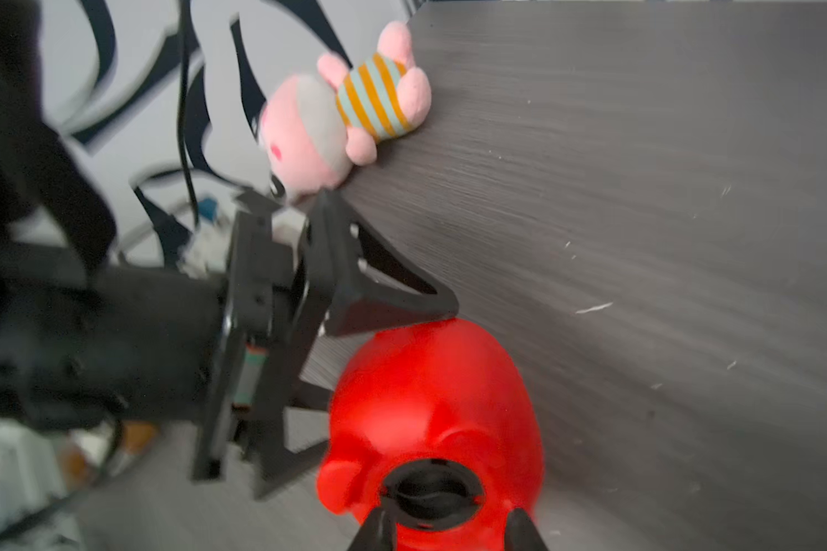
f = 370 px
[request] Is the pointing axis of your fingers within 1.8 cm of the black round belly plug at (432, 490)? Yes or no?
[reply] No.
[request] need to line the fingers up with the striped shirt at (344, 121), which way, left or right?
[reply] Relative to my fingers, the striped shirt at (344, 121) is on my left.
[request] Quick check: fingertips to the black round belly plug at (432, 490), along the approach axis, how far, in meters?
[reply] The approach depth from the fingertips to the black round belly plug at (432, 490) is about 0.036 m.
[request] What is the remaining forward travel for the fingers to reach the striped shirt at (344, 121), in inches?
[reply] The approach-axis offset between the TCP and the striped shirt at (344, 121) is 13.8 in.
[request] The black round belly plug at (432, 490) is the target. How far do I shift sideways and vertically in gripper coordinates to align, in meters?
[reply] To center the black round belly plug at (432, 490) on the tool axis, the gripper moves 0.013 m to the left and 0.032 m down.
